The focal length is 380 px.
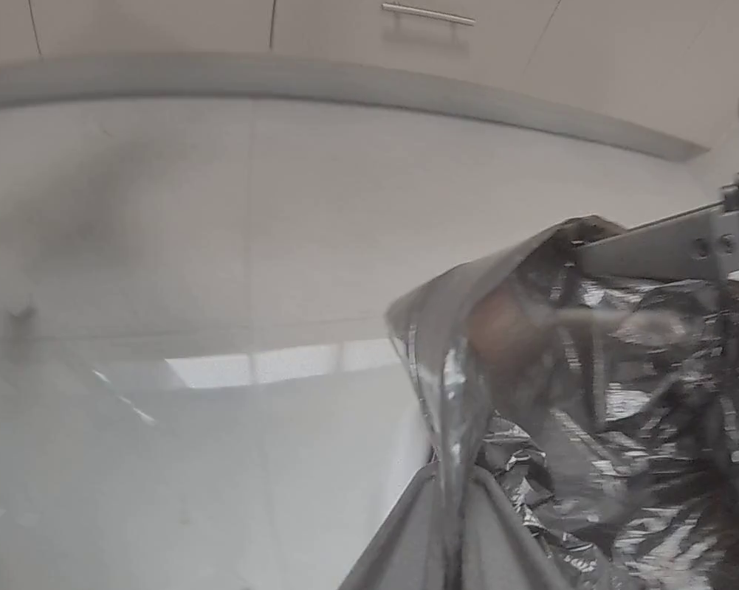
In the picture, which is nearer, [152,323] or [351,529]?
[351,529]

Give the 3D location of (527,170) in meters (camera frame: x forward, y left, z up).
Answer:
(0.698, -0.312, 0.252)

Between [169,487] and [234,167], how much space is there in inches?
16.98

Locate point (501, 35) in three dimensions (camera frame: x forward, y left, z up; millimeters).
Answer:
(542, -210, 449)

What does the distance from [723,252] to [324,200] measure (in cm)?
50.7

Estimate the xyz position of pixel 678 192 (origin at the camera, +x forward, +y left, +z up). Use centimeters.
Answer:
(82.6, -85.6, 28.5)

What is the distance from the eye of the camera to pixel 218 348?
16.31 inches

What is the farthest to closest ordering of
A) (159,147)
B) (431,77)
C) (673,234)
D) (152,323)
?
(431,77) > (159,147) > (152,323) > (673,234)

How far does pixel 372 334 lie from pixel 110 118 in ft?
1.89

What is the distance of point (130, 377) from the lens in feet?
1.25

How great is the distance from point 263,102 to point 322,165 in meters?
0.20

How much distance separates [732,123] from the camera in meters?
0.73

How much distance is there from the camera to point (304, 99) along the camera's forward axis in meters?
0.68

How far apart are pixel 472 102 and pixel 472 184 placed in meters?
0.23

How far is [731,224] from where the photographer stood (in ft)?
0.32

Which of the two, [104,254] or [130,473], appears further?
[104,254]

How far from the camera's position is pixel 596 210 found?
680mm

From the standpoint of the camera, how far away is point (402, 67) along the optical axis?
0.59m

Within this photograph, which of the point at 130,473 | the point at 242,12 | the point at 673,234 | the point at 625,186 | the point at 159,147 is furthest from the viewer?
the point at 625,186

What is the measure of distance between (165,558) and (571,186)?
0.87 m

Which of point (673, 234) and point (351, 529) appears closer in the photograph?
point (673, 234)

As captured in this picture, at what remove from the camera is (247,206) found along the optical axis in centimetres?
52.3

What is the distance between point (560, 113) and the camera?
75.4 centimetres
